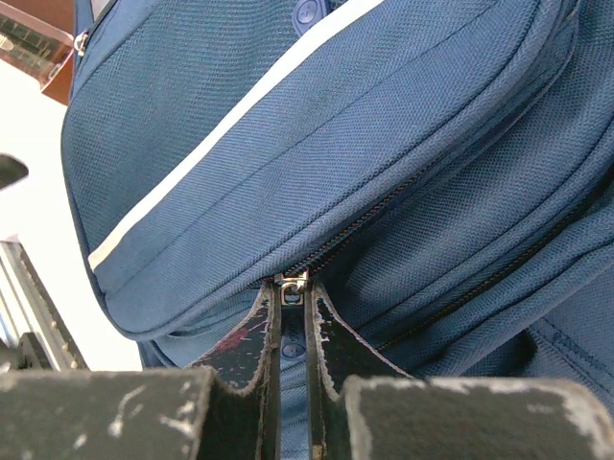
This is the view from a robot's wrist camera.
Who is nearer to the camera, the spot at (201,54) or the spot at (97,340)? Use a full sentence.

Looking at the spot at (201,54) and the spot at (97,340), the camera sits closer to the spot at (201,54).

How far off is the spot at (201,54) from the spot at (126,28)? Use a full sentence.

The actual distance between the spot at (126,28) and the spot at (201,54) is close to 5.9 centimetres.

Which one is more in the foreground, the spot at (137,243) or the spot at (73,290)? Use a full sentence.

Between the spot at (73,290) and the spot at (137,243), the nearer to the camera turns out to be the spot at (137,243).

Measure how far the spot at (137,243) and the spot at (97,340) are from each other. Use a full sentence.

The straight-line distance between the spot at (137,243) and the spot at (97,340) is 28.7 centimetres.

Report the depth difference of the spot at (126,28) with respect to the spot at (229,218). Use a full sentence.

Depth-wise, the spot at (126,28) exceeds the spot at (229,218) by 5.2 centimetres.

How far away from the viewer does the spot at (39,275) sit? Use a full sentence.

The distance from the camera to the spot at (39,275) is 52.8 centimetres.

